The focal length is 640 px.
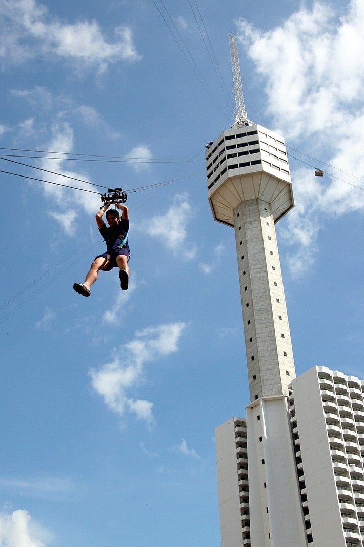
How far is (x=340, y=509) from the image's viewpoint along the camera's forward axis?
161ft

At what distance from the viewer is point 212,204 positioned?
242 ft

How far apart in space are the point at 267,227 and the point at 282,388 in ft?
62.3

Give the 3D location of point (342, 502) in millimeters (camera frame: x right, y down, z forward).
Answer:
(12790, 18215, 51158)

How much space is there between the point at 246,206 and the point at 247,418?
23.9 meters

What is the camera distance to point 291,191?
72.9 m

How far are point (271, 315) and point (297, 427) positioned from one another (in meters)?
11.6

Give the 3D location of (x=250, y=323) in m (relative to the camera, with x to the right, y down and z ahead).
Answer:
(6.78, 4.86, 63.27)

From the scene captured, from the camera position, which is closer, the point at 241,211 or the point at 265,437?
the point at 265,437

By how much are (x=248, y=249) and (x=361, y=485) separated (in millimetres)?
26067

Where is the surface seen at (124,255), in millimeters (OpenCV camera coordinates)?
(-1631, -516, 18129)

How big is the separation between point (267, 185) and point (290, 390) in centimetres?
2352

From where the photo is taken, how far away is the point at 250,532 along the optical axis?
54141 mm

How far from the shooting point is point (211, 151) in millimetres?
76095

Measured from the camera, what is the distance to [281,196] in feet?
239

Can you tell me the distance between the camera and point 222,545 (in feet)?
185

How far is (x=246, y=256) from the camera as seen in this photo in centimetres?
6745

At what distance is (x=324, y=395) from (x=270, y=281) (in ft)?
45.9

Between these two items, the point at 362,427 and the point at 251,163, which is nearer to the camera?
the point at 362,427

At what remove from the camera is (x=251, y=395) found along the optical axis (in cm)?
6039

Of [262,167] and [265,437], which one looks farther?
[262,167]
